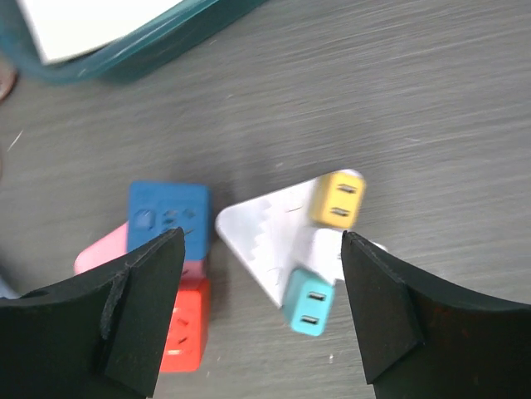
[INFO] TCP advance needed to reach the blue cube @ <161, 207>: 70 mm
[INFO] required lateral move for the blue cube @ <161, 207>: Left
